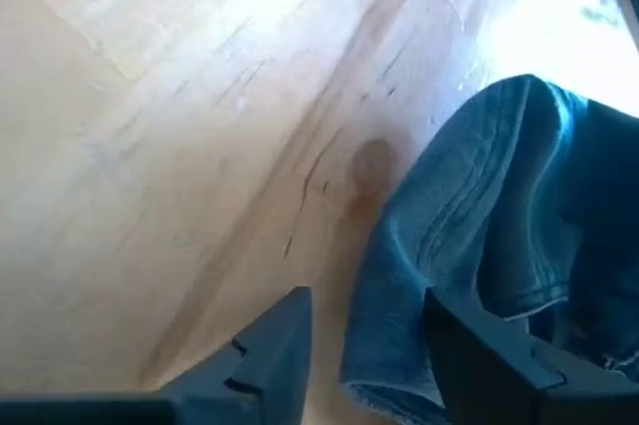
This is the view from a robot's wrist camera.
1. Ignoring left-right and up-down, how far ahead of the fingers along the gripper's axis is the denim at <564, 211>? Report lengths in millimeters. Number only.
33
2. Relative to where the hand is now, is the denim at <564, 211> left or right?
right
